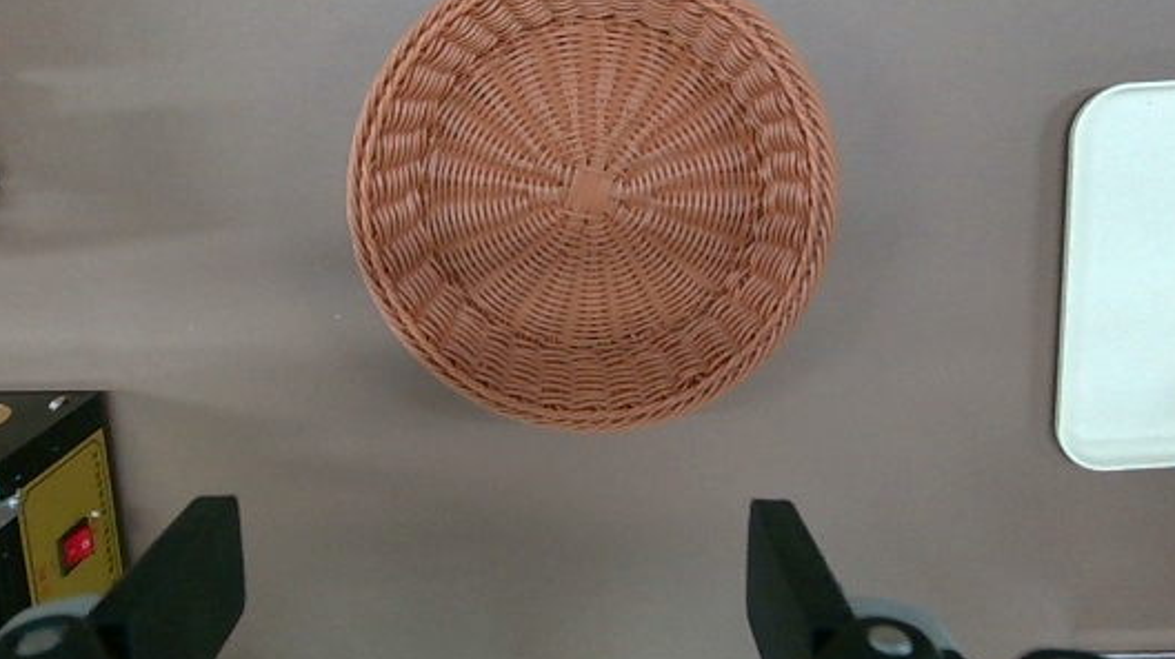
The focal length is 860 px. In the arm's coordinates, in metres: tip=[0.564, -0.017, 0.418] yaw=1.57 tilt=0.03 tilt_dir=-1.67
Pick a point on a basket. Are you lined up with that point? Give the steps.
Basket: at (591, 174)
Where the gripper would land: (563, 215)
Error right in the picture ≈ 0.018 m
Error up in the picture ≈ 0.027 m
Picture right, in the arm's axes = (cos(yaw), sin(yaw)) = (cos(1.57), sin(1.57)) = (0.001, 1.000)
Picture up, in the arm's axes = (-sin(yaw), cos(yaw)) = (-1.000, 0.001)
Move = error right * picture right + error up * picture up = 0.018 * (0.001, 1.000) + 0.027 * (-1.000, 0.001) = (-0.027, 0.018) m
Target = tip + move = (0.564, -0.017) + (-0.027, 0.018) = (0.537, 0.001) m
Distance to move = sqrt((-0.027)^2 + 0.018^2) = 0.032 m
Lined up (within 0.02 m)? 0.032 >= 0.02, so no
